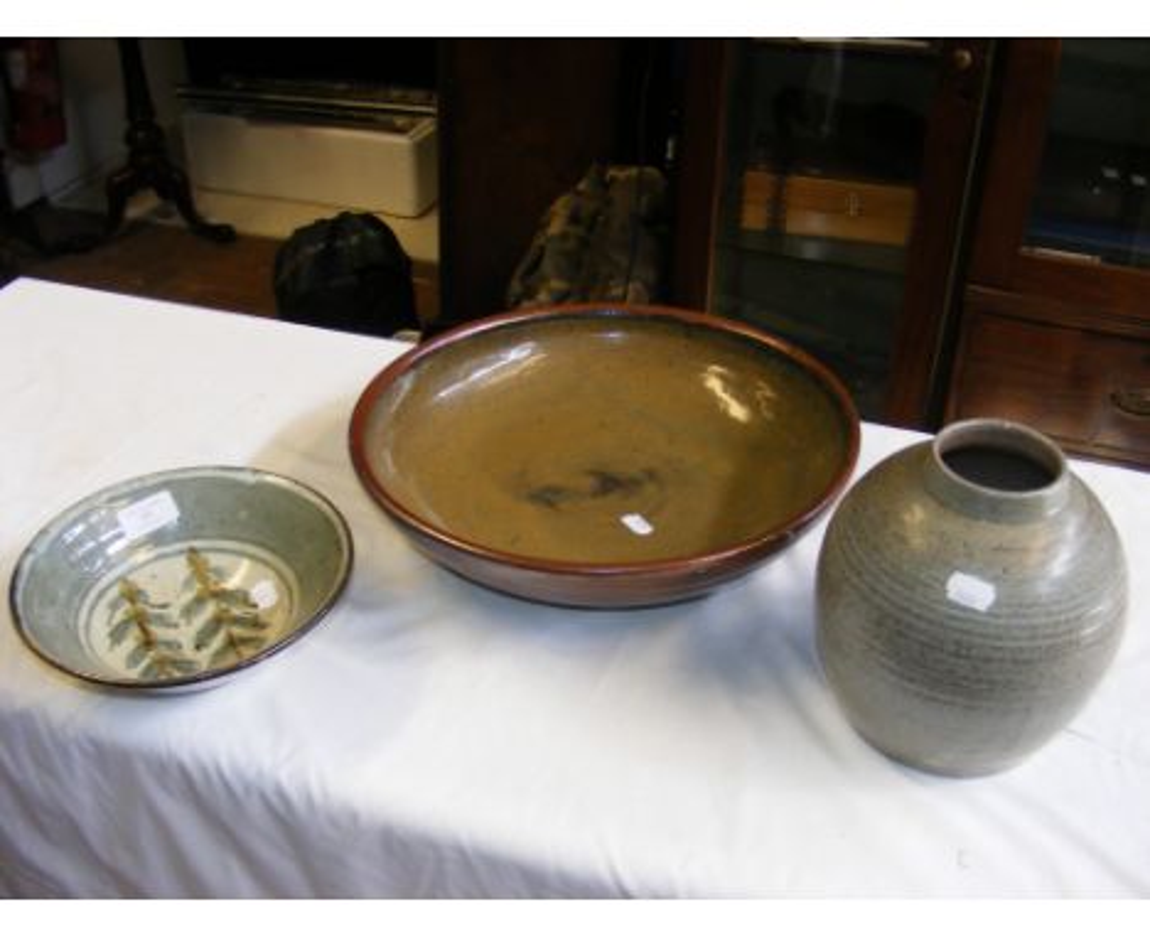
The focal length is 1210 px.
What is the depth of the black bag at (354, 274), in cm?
194.8
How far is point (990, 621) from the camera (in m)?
0.595
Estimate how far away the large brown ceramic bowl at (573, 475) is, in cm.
86.5
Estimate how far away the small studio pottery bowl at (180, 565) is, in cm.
80.7
